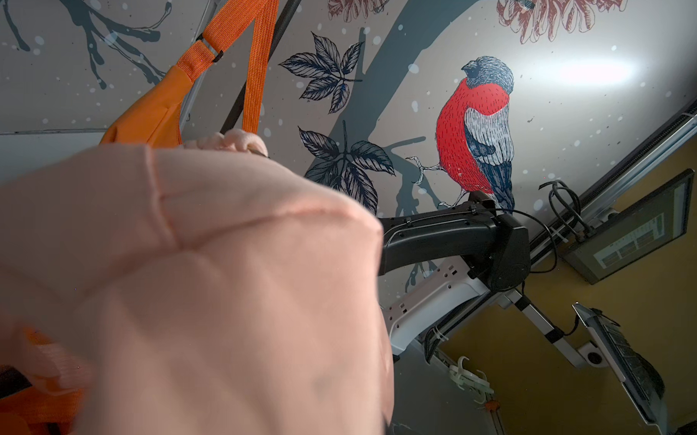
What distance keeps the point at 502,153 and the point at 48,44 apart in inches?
37.41

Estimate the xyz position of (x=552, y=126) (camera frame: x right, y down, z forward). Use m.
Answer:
(0.461, -0.195, 0.594)

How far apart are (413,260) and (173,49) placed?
78.5cm

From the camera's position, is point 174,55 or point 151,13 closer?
point 151,13

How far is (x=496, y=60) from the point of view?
560 millimetres

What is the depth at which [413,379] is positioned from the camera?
2.259 ft

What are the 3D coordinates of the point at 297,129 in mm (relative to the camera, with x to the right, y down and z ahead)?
(-142, -228, 702)

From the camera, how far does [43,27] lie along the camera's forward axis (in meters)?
0.426

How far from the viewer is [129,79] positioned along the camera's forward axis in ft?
1.990

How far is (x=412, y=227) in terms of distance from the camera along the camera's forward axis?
340 mm

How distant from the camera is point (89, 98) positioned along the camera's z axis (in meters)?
0.561

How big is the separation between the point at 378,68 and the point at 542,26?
0.336 metres

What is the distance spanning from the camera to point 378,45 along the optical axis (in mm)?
592

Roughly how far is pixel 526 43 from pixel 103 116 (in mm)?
988

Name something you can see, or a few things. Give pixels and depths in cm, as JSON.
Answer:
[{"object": "bag", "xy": [152, 111], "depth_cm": 29.1}]

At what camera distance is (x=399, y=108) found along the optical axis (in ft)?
2.054

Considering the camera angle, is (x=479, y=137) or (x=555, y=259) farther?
(x=555, y=259)

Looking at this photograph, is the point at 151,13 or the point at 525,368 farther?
the point at 525,368
